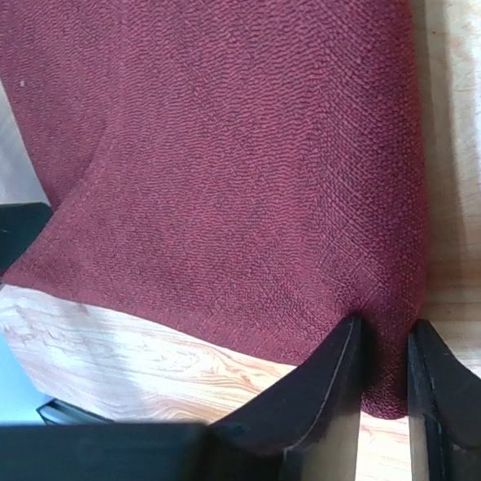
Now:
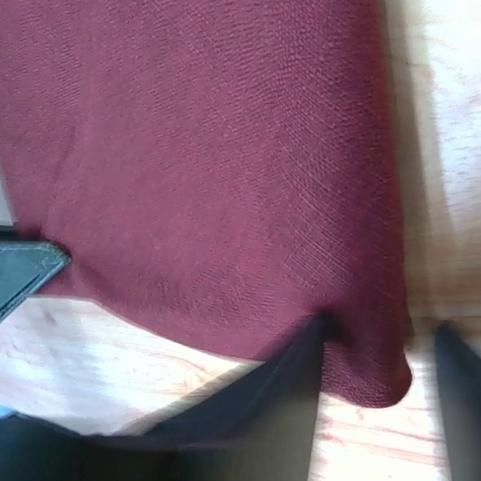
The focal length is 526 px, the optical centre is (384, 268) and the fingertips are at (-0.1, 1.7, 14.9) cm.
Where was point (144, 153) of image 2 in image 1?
[174, 140]
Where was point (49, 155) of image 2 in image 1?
[82, 145]
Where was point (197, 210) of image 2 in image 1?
[224, 204]
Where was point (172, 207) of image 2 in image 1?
[198, 200]
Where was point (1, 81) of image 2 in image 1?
[35, 72]
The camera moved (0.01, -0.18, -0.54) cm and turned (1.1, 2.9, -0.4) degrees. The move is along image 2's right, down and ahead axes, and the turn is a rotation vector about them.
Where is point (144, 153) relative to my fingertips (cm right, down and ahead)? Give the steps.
Match in image 1: (174, 140)
Lens distortion: too large to triangulate
Depth ≈ 17.7 cm
Right of the camera = (x - centre x) * depth / focal length = (144 - 384) * 17.7 / 526 = -8.1 cm
Down from the camera = (y - centre y) * depth / focal length = (153 - 268) * 17.7 / 526 = -3.9 cm
From the fingertips = (right, down, depth) - fingertips = (-8.1, -3.9, 17.7) - (-0.1, 1.7, 14.9) = (-8.0, -5.6, 2.8) cm
Between the fingers? no
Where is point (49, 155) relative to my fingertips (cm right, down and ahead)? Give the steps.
Match in image 1: (82, 145)
Lens distortion: small
With the camera's turn undone = (82, 145) rotated by (-1.1, -2.9, 0.4) degrees = (48, 150)
Shift in y = 150 - 155 = -5 px, too small to triangulate
Depth ≈ 21.7 cm
Right of the camera ≈ -14.0 cm
Down from the camera ≈ -4.7 cm
From the fingertips = (right, down, depth) - fingertips = (-14.0, -4.7, 21.7) - (-0.1, 1.7, 14.9) = (-13.9, -6.4, 6.8) cm
Between the fingers? no
